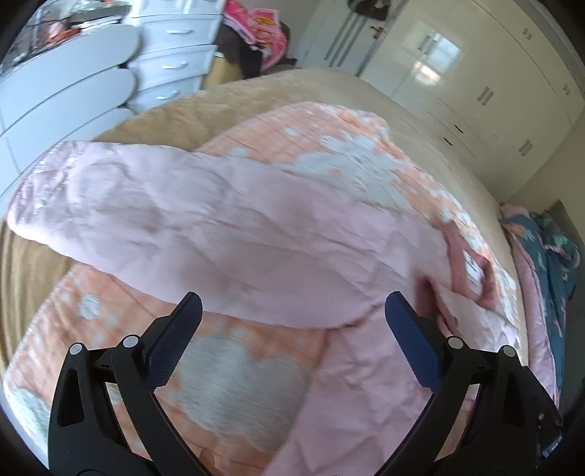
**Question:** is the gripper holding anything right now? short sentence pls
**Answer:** No, there's nothing gripped between its jaws.

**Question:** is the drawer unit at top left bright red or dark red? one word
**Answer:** White

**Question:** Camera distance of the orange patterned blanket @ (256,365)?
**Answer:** 169 millimeters

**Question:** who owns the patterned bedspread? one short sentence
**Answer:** Can't tell from the photo who owns it.

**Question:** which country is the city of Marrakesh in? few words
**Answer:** It's in Morocco

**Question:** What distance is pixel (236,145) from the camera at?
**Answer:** 300 millimeters

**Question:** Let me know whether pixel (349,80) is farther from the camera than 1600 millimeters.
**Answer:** No

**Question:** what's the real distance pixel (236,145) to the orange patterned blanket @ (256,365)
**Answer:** 278 millimeters

